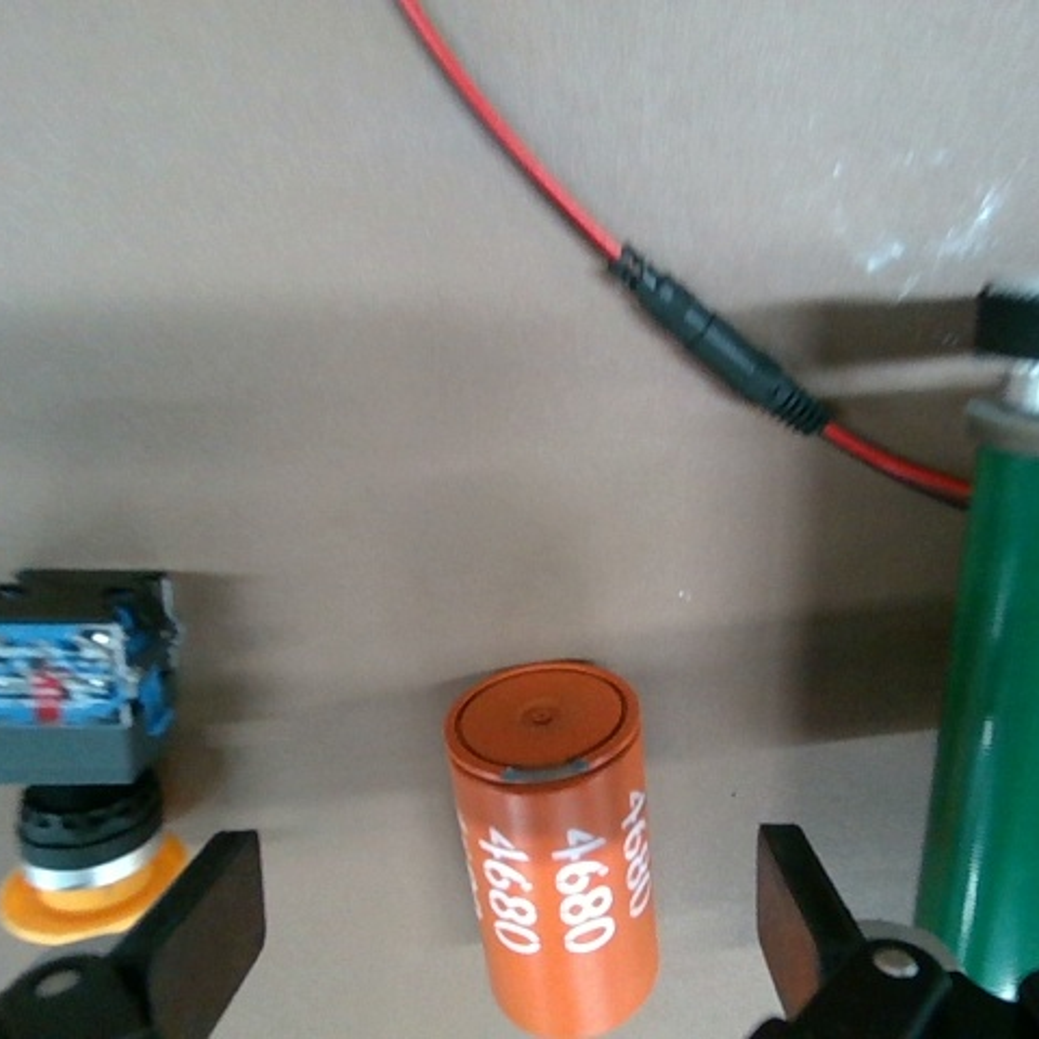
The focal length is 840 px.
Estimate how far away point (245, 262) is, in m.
0.171
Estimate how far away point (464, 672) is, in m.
0.211
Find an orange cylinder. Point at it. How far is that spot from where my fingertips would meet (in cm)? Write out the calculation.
Where the fingertips would meet: pixel (514, 846), depth ≈ 16.4 cm
Orange cylinder: pixel (544, 737), depth ≈ 18.6 cm
Ahead = object depth - fingertip depth = 18.6 - 16.4 = 2.2 cm
Right of the fingertips ≈ 0.5 cm
Down from the fingertips ≈ -1.6 cm
Distance = √(ahead² + right² + down²) = √(2.2² + 0.5² + (-1.6)²) = 2.8 cm
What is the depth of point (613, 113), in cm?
16.9
